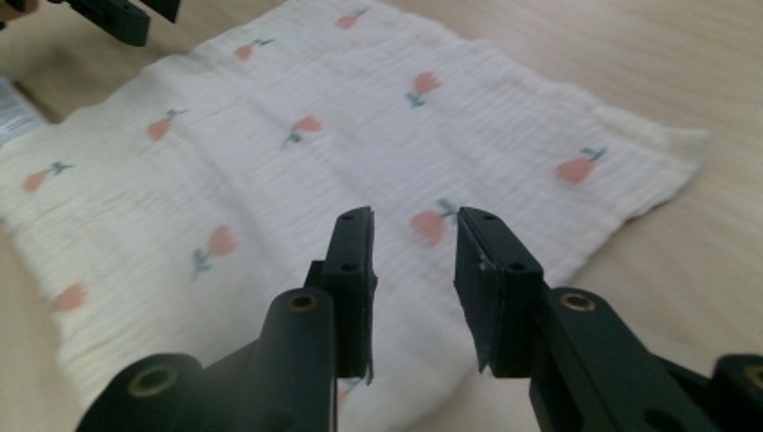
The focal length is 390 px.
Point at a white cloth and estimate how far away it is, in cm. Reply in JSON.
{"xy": [432, 123], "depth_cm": 21.0}
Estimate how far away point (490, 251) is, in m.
0.082
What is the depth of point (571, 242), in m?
0.163
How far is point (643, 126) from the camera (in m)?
0.190
